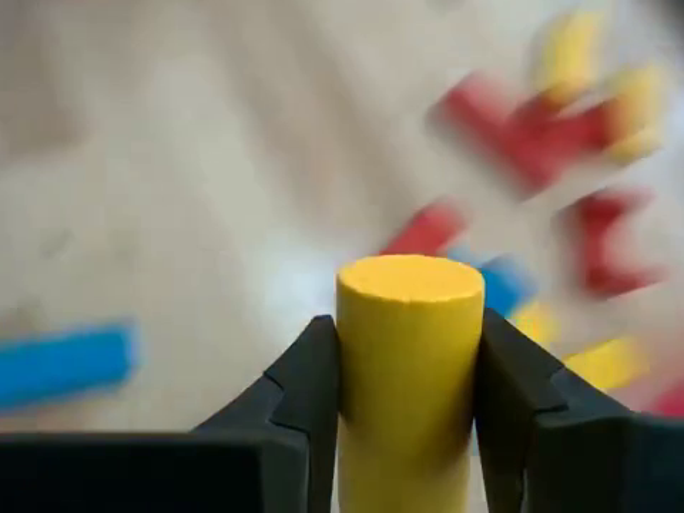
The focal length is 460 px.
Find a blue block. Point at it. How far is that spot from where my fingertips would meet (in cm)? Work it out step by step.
Where the fingertips would meet: pixel (385, 336), depth ≈ 10.9 cm
Blue block: pixel (12, 375), depth ≈ 20.2 cm
Ahead = object depth - fingertip depth = 20.2 - 10.9 = 9.3 cm
Right of the fingertips ≈ -15.6 cm
Down from the fingertips ≈ 3.3 cm
Distance = √(ahead² + right² + down²) = √(9.3² + (-15.6)² + 3.3²) = 18.5 cm
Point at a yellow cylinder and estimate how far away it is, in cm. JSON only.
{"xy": [411, 297], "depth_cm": 8.2}
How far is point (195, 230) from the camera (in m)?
0.257
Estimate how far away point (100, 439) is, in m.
0.036
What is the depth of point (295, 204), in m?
0.275
